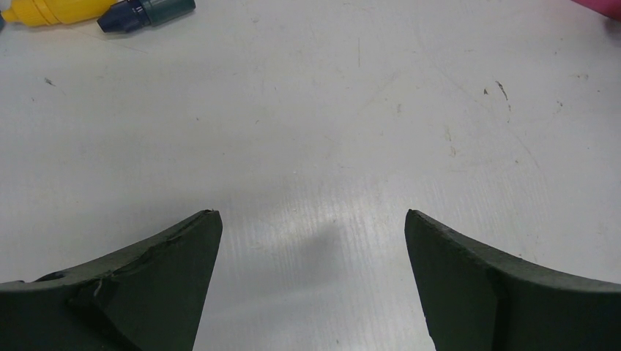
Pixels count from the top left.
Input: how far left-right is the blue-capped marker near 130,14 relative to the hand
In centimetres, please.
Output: left 11.2 centimetres
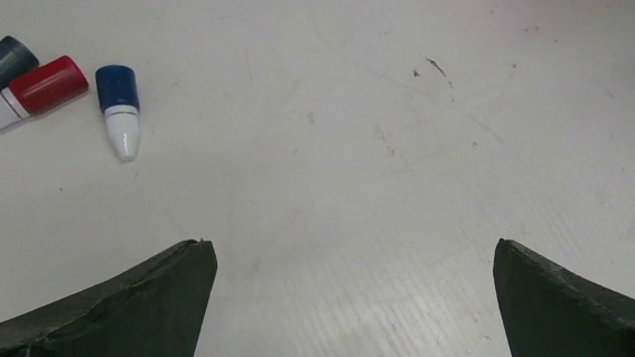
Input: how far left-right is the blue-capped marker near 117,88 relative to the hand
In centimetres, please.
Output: left 12.9 centimetres
